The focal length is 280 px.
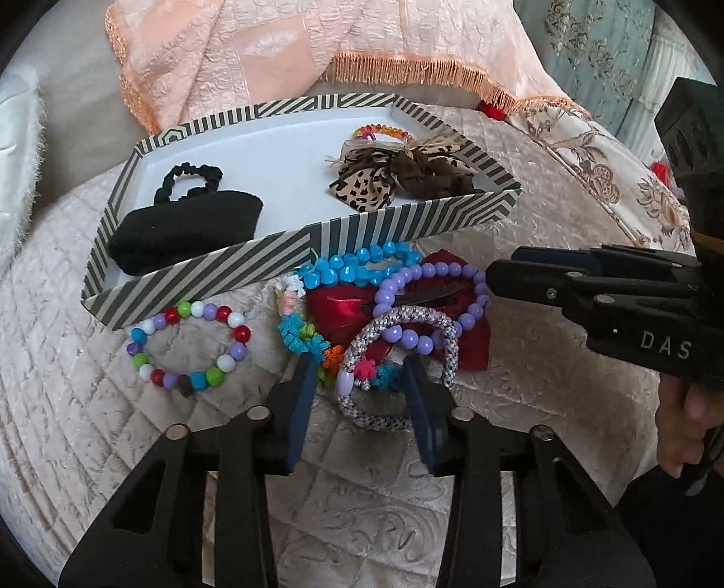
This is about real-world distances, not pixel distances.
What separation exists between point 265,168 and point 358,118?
0.16 metres

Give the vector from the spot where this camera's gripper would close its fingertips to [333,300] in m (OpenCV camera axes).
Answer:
(-0.012, -0.033, 0.011)

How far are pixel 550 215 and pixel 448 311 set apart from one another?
0.21 m

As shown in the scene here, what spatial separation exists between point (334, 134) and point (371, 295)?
0.22 meters

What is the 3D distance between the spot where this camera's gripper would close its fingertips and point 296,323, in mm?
37

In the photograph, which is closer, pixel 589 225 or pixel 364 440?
pixel 364 440

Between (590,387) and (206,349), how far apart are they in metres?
0.24

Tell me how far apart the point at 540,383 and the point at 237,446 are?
0.518ft

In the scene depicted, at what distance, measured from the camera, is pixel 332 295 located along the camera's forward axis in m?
0.14

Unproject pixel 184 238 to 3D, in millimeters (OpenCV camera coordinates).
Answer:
(-106, -36, 145)

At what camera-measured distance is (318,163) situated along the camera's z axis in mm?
235

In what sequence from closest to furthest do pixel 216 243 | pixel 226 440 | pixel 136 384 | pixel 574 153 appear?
pixel 226 440
pixel 136 384
pixel 216 243
pixel 574 153

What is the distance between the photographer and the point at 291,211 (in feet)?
0.64

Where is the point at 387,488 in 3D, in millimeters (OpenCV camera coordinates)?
(13, 85, 102)

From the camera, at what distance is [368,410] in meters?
0.12

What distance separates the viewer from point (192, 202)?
0.515 ft

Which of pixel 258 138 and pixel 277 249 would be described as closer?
pixel 277 249

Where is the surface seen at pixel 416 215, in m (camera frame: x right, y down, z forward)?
(0.036, -0.051, 0.168)

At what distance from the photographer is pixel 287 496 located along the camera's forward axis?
3.80 inches

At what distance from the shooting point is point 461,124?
13.84 inches

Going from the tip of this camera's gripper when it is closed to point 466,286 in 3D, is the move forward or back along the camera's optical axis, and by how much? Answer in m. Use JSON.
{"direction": "forward", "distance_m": 0.024}

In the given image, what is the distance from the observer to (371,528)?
9.0 centimetres

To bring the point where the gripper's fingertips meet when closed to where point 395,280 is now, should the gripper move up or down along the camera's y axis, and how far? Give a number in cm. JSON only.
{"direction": "up", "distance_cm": 4.3}

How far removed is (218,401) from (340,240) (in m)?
0.11

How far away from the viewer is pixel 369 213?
5.89 inches

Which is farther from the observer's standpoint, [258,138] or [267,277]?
[258,138]

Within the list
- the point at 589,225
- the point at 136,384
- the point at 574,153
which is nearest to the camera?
the point at 136,384
